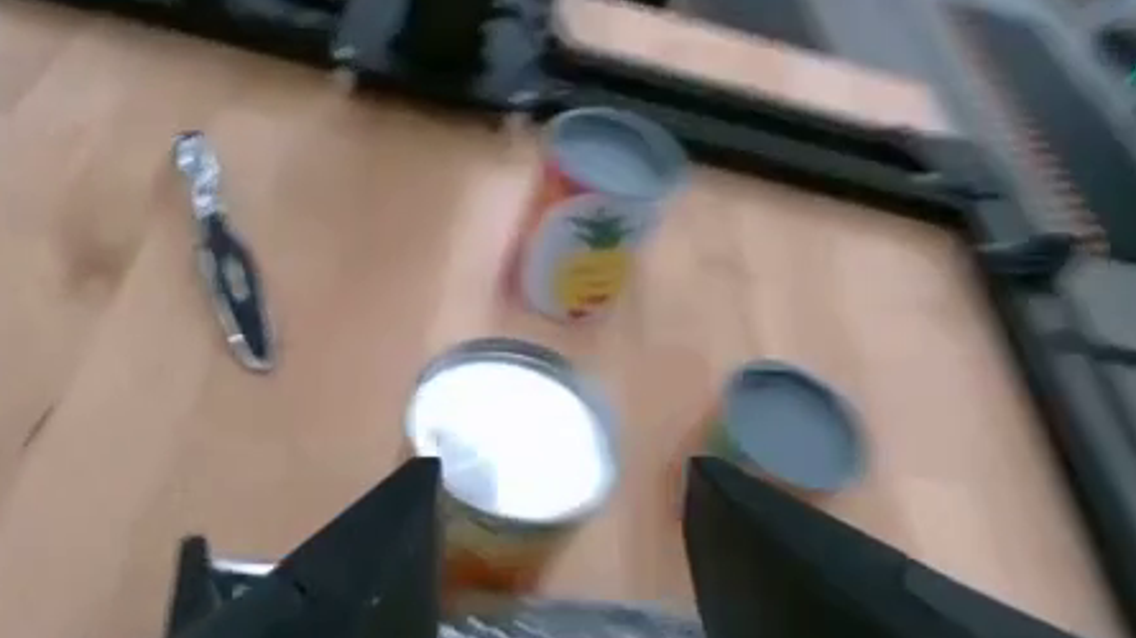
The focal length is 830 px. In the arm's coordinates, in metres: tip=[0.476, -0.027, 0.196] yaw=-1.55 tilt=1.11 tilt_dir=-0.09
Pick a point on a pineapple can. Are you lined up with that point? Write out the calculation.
Pineapple can: at (588, 213)
Spot straight below the gripper: below the image
Gap right in the image ≈ 0.059 m
Gap up in the image ≈ 0.237 m
Image right, in the arm's axes = (cos(yaw), sin(yaw)) = (cos(-1.55), sin(-1.55)) = (0.021, -1.000)
Image up, in the arm's axes = (-sin(yaw), cos(yaw)) = (1.000, 0.021)
Move = gap right × image right + gap up × image up = 0.059 × (0.021, -1.000) + 0.237 × (1.000, 0.021) = (0.238, -0.054) m
New position = tip + move = (0.476, -0.027) + (0.238, -0.054) = (0.714, -0.081) m
Length of the move = √(0.238² + (-0.054)²) = 0.244 m
Lined up (within 0.02 m)? 0.244 ≥ 0.02, so no
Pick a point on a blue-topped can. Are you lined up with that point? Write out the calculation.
Blue-topped can: at (792, 427)
Spot straight below the gripper: below the image
Gap right in the image ≈ 0.146 m
Gap up in the image ≈ 0.148 m
Image right, in the arm's axes = (cos(yaw), sin(yaw)) = (cos(-1.55), sin(-1.55)) = (0.021, -1.000)
Image up, in the arm's axes = (-sin(yaw), cos(yaw)) = (1.000, 0.021)
Move = gap right × image right + gap up × image up = 0.146 × (0.021, -1.000) + 0.148 × (1.000, 0.021) = (0.151, -0.143) m
New position = tip + move = (0.476, -0.027) + (0.151, -0.143) = (0.627, -0.170) m
Length of the move = √(0.151² + (-0.143)²) = 0.208 m
Lined up (within 0.02 m)? 0.208 ≥ 0.02, so no
